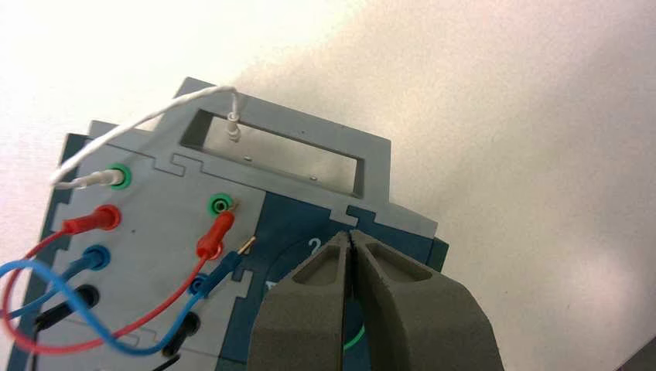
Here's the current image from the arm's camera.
Q1. Distance of the point at (226, 350) from the lens?
Options: 11.0 cm | 19.1 cm
A1. 19.1 cm

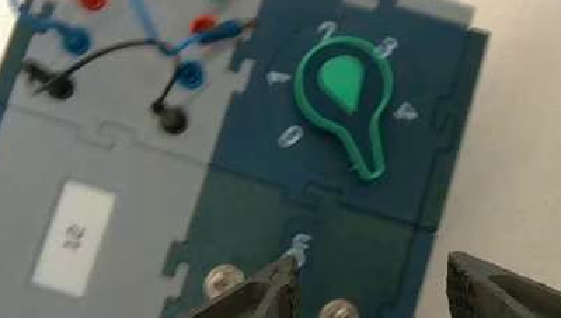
Q2. Distance of the point at (551, 13) from the lens?
Options: 4.0 cm | 8.4 cm | 17.8 cm | 37.5 cm
A2. 37.5 cm

